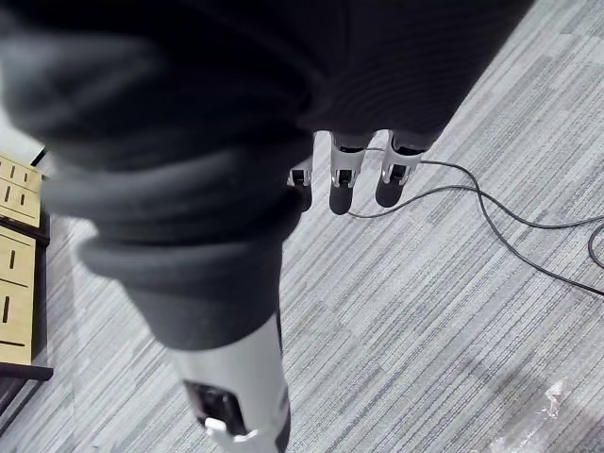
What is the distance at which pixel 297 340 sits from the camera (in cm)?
70.5

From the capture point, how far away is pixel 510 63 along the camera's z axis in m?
0.794

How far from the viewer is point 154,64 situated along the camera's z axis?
38 millimetres

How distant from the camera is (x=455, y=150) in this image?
768mm

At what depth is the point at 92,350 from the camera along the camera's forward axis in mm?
1029

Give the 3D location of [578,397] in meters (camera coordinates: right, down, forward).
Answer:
(0.470, 0.263, 0.458)

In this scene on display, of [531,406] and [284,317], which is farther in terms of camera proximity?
[284,317]

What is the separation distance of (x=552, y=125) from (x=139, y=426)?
4.375ft

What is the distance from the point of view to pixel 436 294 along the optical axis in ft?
2.057

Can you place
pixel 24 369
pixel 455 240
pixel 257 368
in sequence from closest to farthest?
pixel 257 368 < pixel 455 240 < pixel 24 369

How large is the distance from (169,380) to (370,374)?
1.859 feet

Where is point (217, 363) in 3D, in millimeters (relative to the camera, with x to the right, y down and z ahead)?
(-19, 31, 72)

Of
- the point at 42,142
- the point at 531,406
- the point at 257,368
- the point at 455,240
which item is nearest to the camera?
the point at 42,142

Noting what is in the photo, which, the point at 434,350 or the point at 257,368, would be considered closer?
the point at 257,368

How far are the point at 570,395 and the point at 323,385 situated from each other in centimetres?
43.5

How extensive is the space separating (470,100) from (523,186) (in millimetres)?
309

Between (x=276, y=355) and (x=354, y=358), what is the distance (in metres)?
0.613

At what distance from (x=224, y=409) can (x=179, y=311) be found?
33mm

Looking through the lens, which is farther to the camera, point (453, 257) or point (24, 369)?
point (24, 369)

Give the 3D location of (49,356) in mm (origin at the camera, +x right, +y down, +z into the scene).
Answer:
(-1017, 486, 1167)

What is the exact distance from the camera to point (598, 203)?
570mm

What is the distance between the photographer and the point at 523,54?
0.788 m

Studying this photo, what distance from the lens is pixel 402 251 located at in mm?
700
